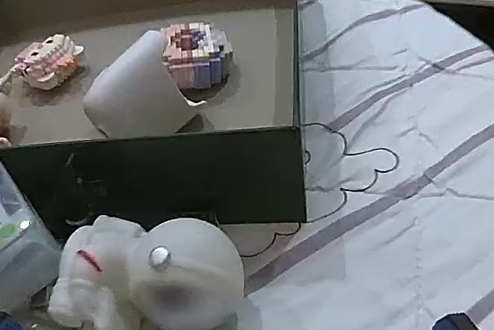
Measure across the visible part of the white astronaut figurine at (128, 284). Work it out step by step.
True size: about 6.9 cm
Edge pixels: (55, 283), (243, 288)
Apparent size = sqrt((243 - 55)^2 + (288 - 283)^2) = 188 px
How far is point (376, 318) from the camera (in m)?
0.18
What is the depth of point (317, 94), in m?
0.28
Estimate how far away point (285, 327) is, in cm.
18.3
